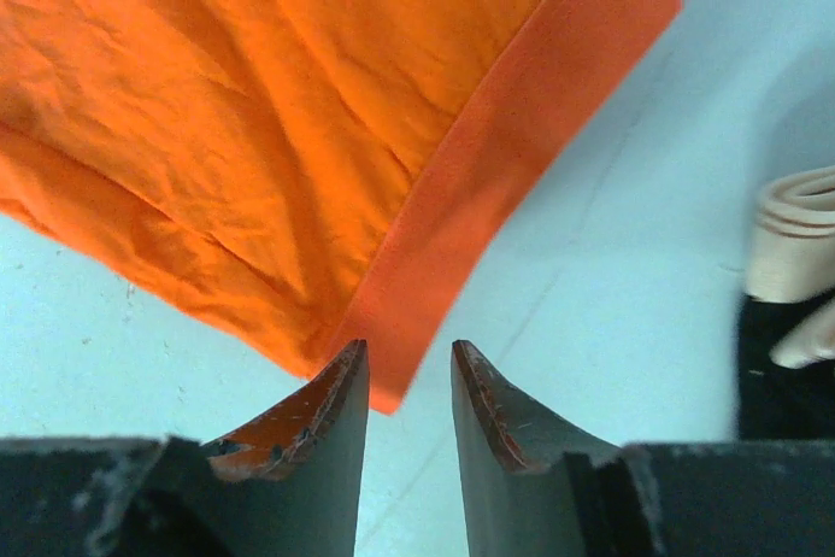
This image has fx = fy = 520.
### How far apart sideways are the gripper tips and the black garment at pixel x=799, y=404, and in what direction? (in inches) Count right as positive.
5.0

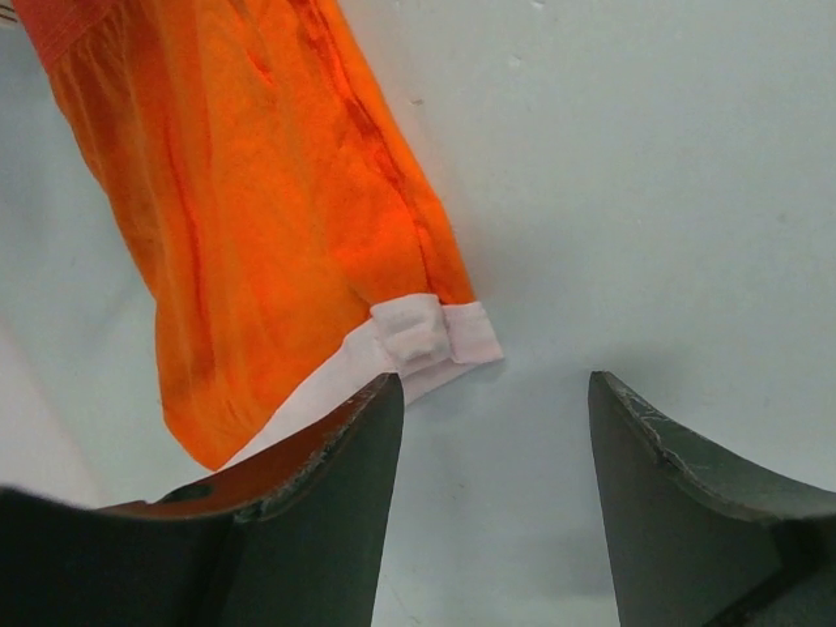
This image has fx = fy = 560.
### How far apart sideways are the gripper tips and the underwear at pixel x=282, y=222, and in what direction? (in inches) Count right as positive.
-2.7

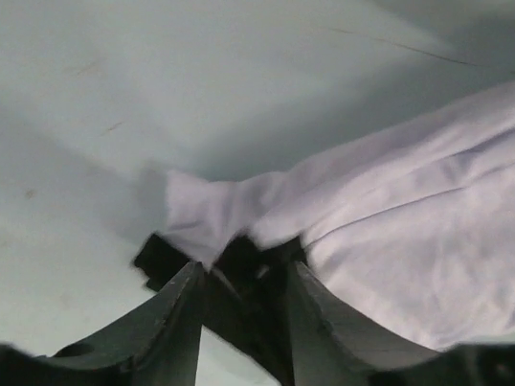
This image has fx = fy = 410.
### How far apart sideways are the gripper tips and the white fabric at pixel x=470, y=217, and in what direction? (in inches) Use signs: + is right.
3.3

